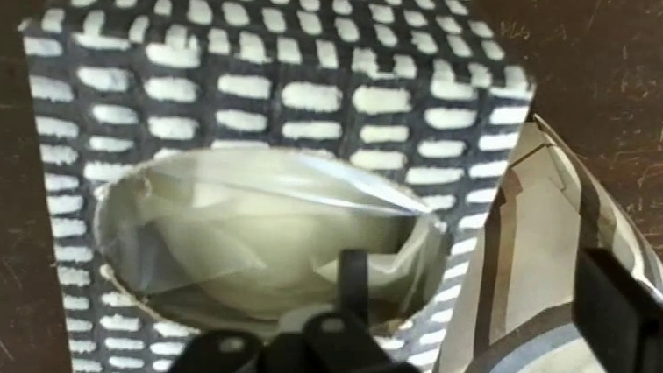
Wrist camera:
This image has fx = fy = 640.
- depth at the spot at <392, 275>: 17.4 cm
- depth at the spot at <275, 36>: 14.4 cm
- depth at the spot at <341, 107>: 14.4 cm
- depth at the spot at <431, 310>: 18.3 cm
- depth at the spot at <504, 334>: 27.5 cm
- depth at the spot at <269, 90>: 14.1 cm
